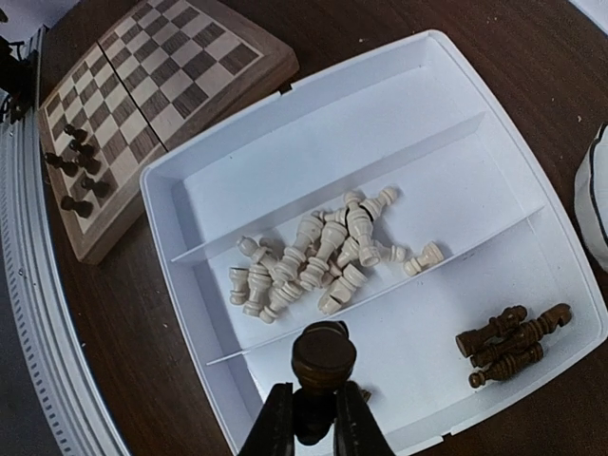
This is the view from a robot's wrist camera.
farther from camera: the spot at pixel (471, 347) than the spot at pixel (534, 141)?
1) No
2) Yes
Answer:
1
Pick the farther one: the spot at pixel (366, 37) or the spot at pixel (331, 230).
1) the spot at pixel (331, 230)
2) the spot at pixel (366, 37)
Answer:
2
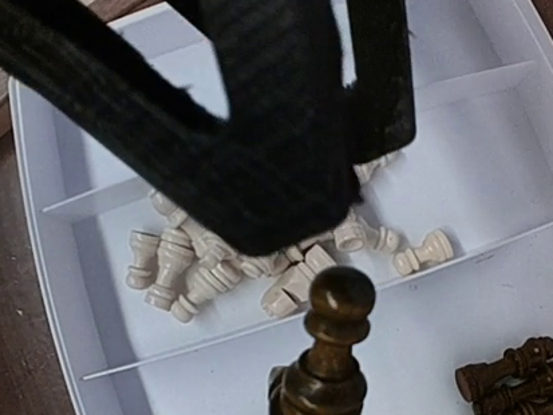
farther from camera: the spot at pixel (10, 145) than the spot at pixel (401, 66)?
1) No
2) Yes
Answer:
2
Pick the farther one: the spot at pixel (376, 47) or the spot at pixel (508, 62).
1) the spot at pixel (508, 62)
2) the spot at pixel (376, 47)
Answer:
1
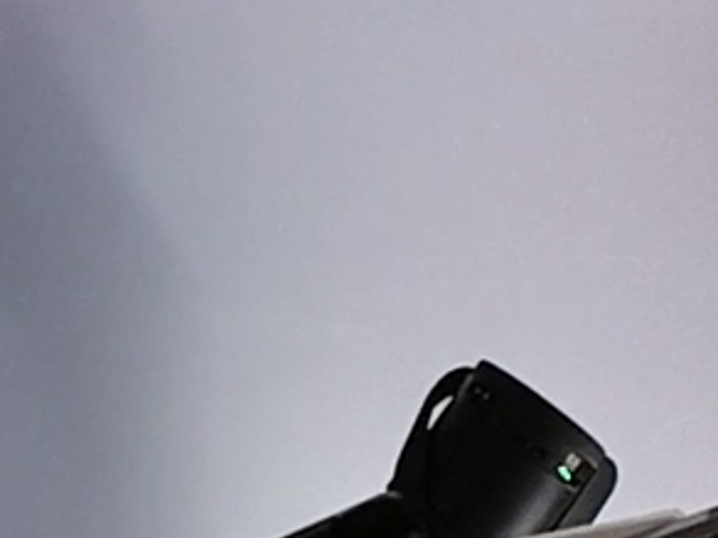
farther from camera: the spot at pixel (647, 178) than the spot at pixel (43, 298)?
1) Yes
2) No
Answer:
1
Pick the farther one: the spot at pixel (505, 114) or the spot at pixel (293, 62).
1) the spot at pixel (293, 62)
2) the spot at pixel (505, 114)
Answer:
2
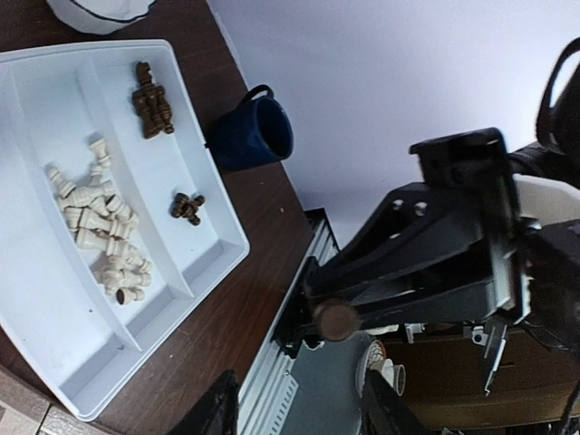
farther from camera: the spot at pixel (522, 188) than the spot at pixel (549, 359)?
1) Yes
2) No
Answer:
2
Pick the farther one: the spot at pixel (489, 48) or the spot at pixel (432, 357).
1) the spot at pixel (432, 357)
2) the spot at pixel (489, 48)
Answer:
1
